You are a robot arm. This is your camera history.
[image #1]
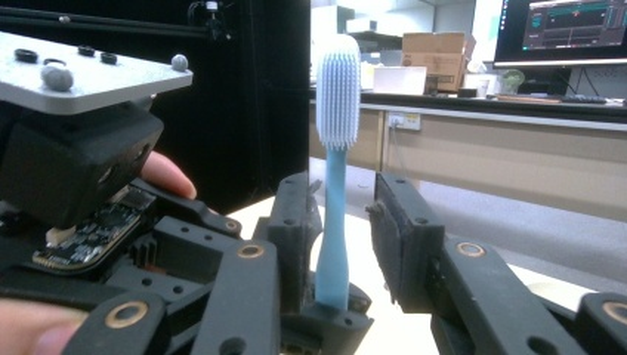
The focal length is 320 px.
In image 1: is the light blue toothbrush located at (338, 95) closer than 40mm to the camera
no
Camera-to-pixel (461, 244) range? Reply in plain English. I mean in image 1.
Measured from the camera, pixel (461, 244) is 71mm away.
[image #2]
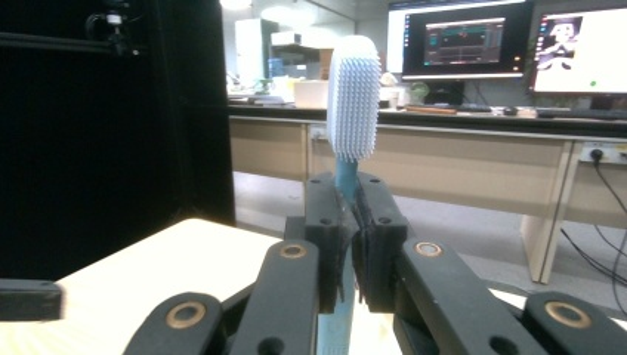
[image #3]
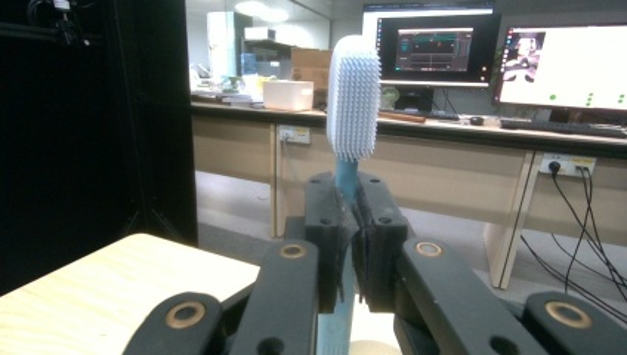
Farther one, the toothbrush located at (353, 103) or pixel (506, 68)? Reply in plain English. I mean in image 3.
Of the toothbrush located at (353, 103) and pixel (506, 68), the more remote from the camera is pixel (506, 68).
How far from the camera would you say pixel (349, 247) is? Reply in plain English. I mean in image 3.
Pixel (349, 247) has a depth from the camera of 81mm.
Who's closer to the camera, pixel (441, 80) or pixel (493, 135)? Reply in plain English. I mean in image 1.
Between pixel (441, 80) and pixel (493, 135), the one that comes first in depth is pixel (493, 135).
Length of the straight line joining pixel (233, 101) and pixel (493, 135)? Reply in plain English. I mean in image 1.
In the real scene, pixel (233, 101) and pixel (493, 135) are separated by 1140mm, point to point.
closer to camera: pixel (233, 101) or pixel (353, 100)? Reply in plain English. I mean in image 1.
Of the two, pixel (233, 101) and pixel (353, 100), the one nearest the camera is pixel (353, 100).
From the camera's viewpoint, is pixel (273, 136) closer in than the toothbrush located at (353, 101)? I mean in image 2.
no
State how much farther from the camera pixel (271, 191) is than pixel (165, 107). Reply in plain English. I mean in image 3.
Pixel (271, 191) is more remote from the camera than pixel (165, 107) by 475mm.
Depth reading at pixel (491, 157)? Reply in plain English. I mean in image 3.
The estimated depth of pixel (491, 157) from the camera is 1291mm.
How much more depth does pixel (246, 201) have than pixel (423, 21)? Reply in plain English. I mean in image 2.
The range offset of pixel (246, 201) beyond pixel (423, 21) is 823mm.
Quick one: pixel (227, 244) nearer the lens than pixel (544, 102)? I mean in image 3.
no
